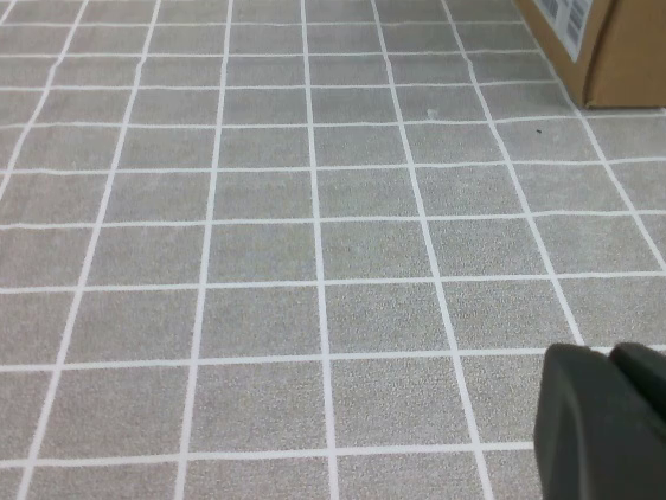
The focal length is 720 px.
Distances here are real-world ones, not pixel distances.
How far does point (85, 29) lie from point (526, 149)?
0.964 feet

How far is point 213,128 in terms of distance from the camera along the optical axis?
38.9 cm

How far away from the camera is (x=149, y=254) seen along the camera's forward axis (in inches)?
12.42

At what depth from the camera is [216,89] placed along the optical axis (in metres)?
0.418

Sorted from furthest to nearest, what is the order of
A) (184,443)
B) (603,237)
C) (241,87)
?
1. (241,87)
2. (603,237)
3. (184,443)

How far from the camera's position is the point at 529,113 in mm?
403

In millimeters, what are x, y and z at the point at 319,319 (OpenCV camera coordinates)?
(-5, 28, 288)

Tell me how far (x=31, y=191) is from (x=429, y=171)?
0.637 ft

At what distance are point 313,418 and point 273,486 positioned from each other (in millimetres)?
29

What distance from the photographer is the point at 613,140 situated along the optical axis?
38.3cm

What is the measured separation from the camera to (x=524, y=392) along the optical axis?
263 mm

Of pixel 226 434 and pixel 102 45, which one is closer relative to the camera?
pixel 226 434

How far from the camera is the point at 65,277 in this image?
0.997 feet

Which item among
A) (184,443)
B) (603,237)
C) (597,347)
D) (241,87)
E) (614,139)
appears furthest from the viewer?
(241,87)

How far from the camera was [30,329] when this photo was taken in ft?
0.928

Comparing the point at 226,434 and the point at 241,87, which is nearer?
the point at 226,434

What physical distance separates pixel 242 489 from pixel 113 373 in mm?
70

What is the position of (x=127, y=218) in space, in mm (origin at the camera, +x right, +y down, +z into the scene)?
(-95, -15, 333)

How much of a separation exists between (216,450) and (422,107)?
9.36 inches

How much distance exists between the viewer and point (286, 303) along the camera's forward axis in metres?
0.294

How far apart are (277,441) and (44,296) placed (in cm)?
12.0

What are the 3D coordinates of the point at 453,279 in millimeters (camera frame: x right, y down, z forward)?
(51, 12, 305)
